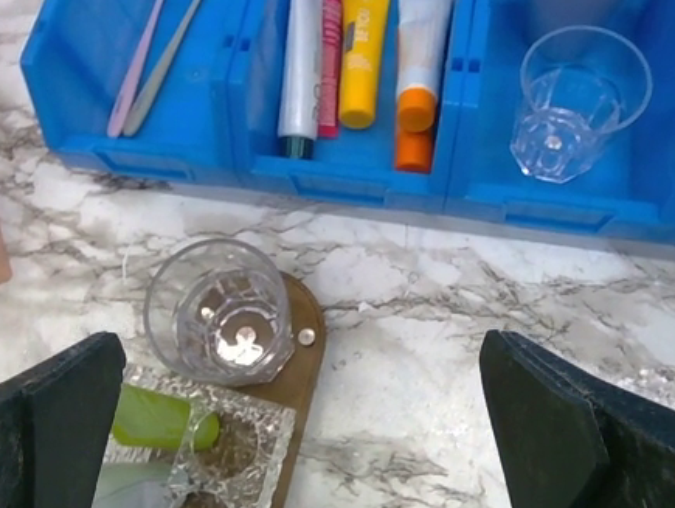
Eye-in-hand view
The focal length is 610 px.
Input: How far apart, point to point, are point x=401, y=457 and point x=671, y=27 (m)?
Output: Approximately 0.356 m.
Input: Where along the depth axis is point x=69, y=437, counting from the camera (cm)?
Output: About 11.5 cm from the camera.
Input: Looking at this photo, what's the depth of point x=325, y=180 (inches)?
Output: Estimated at 17.4 in.
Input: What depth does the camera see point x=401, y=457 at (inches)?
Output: Roughly 16.5 in from the viewpoint.
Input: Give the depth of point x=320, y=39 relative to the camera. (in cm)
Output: I'd say 49.4 cm.
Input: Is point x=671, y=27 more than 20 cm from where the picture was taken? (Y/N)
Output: Y
